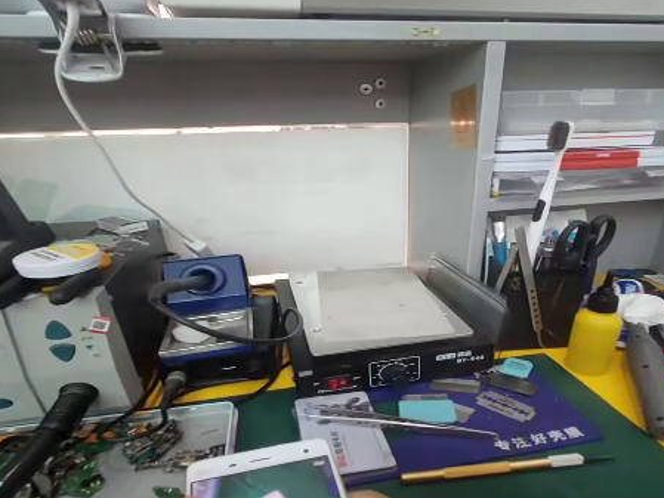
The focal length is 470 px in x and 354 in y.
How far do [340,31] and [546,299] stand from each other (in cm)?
32.1

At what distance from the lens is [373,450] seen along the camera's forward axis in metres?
0.29

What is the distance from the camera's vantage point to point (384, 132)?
546 millimetres

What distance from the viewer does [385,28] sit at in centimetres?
33.4

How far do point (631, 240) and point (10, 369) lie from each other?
0.65 m

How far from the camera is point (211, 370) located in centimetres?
38.2

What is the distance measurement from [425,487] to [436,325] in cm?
15.0

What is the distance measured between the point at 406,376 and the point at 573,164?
10.82 inches

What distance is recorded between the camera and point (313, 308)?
41.9 cm

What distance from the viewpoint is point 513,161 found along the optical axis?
0.39 meters

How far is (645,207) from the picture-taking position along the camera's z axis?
0.56m

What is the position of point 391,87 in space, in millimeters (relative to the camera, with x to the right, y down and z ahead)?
(67, -228, 513)

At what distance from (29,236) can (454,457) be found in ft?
1.22

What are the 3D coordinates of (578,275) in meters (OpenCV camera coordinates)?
(0.215, 0.031, 0.393)

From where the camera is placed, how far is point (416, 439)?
30.4 cm

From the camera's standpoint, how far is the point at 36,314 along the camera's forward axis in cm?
31.1

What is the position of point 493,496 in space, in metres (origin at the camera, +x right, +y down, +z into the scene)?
(0.094, 0.190, 0.259)
